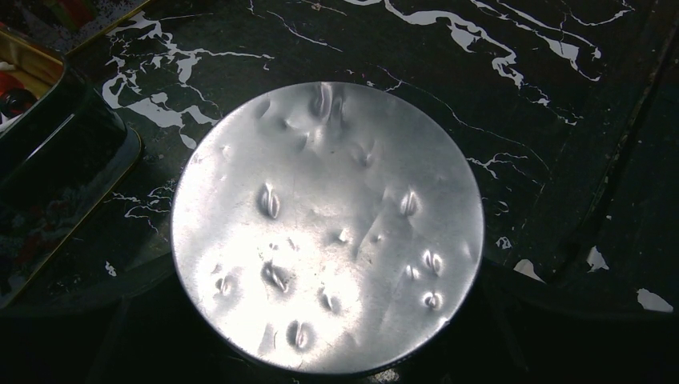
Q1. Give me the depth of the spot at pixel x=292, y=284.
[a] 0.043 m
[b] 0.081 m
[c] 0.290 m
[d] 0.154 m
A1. [b] 0.081 m

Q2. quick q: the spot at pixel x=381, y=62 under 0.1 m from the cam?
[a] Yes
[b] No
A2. [b] No

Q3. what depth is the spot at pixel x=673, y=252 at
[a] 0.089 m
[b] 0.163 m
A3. [b] 0.163 m

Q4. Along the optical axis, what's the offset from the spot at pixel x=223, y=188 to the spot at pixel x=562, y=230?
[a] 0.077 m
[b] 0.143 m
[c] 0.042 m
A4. [a] 0.077 m

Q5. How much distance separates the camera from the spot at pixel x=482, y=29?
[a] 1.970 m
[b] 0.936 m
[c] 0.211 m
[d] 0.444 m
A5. [c] 0.211 m

